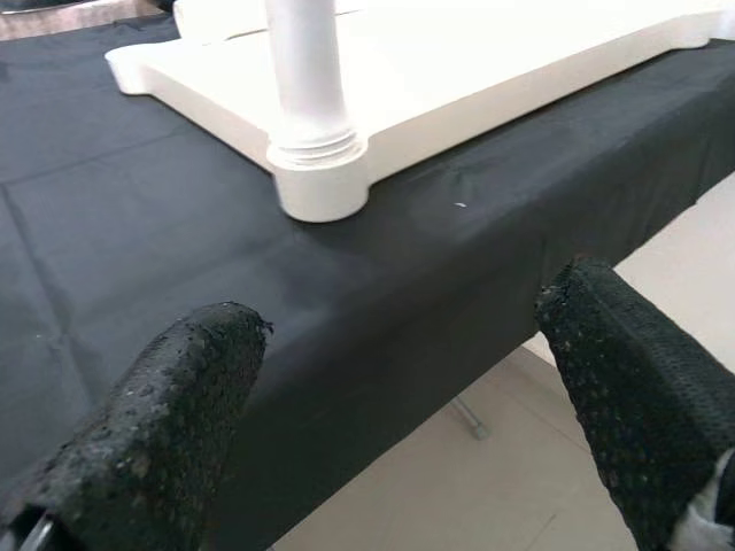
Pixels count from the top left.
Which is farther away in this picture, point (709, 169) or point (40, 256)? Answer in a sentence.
Comparing how far point (709, 169) and point (40, 256) are from the camera, the farther is point (709, 169).
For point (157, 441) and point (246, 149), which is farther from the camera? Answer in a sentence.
When point (157, 441) and point (246, 149) are compared by camera distance, the farther is point (246, 149).
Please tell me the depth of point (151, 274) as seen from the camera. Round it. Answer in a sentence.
The distance from the camera to point (151, 274) is 23cm.
